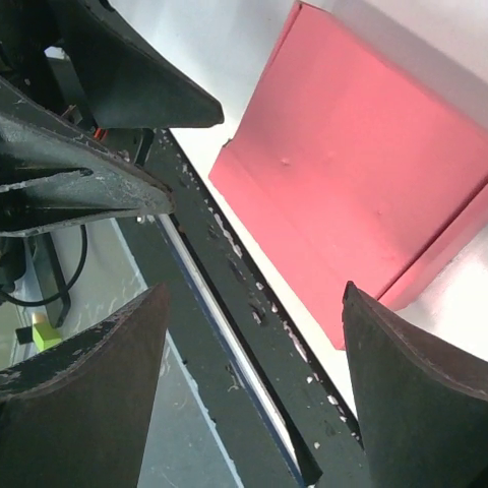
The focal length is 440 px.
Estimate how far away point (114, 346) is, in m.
0.093
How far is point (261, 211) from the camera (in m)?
0.231
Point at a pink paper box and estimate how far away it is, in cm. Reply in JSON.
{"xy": [364, 180], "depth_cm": 18.3}
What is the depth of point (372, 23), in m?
0.201
